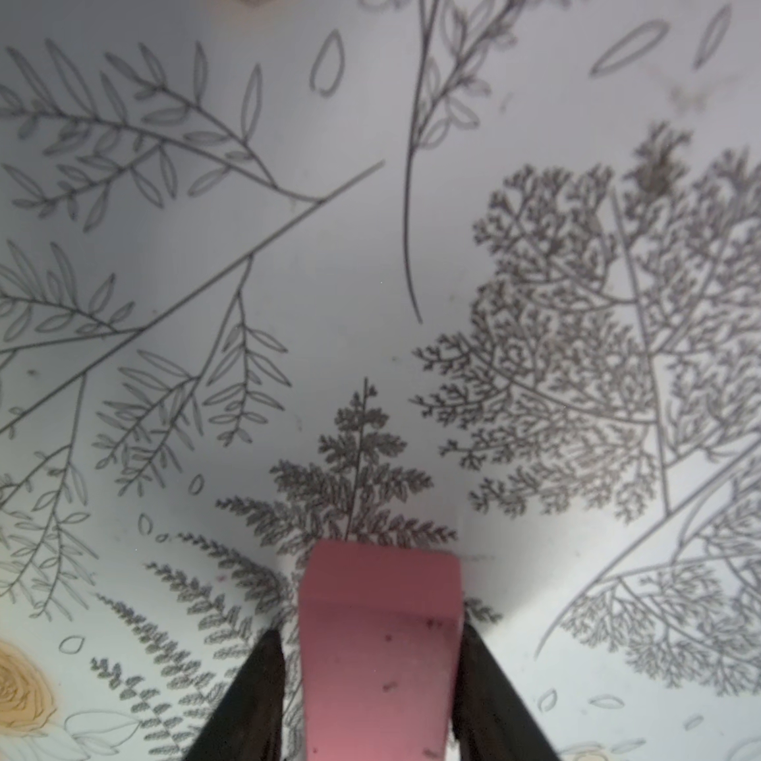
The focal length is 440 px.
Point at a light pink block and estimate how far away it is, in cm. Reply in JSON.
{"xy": [382, 599], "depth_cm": 8.2}
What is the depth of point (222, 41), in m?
0.06
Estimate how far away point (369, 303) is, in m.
0.07
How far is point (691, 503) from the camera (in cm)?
7.8
